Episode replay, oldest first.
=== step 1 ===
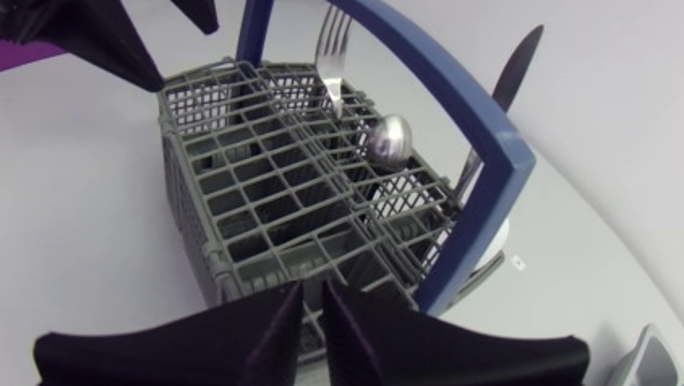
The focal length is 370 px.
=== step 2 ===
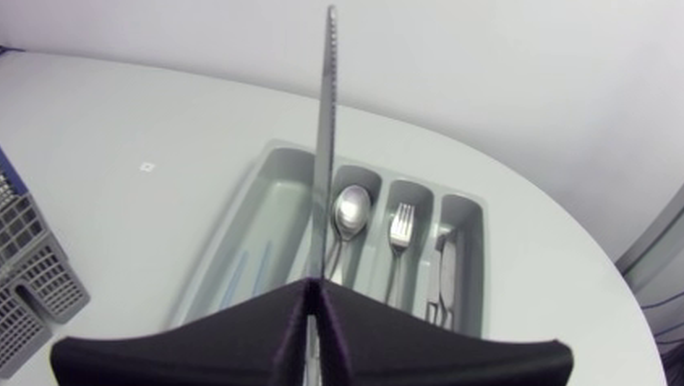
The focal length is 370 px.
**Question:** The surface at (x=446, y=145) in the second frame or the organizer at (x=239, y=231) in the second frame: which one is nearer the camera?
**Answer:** The organizer at (x=239, y=231) in the second frame

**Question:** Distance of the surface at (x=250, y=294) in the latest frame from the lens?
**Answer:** About 0.365 m

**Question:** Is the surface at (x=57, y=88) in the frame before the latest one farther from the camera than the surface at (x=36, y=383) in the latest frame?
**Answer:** Yes

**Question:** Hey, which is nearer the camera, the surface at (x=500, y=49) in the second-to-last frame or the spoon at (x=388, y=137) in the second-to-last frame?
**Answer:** The spoon at (x=388, y=137) in the second-to-last frame

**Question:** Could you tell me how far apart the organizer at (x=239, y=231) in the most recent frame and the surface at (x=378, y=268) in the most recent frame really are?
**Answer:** About 0.160 m

